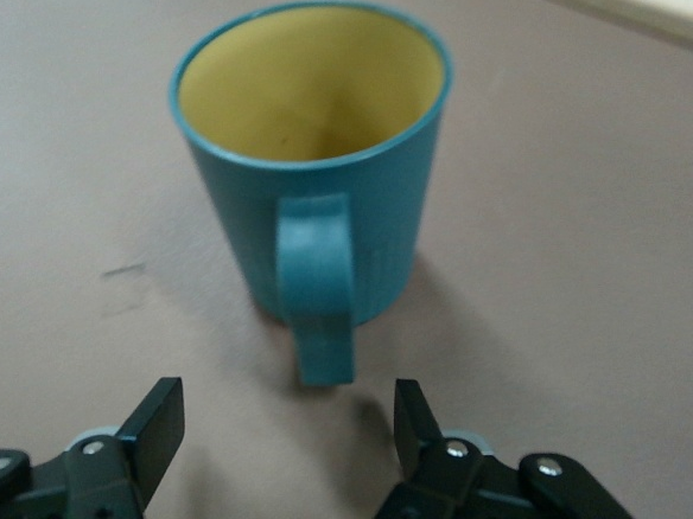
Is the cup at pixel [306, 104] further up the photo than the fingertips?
Yes.
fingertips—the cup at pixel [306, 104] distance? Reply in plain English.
Measured from the fingertips, the cup at pixel [306, 104] is 4.8 inches away.
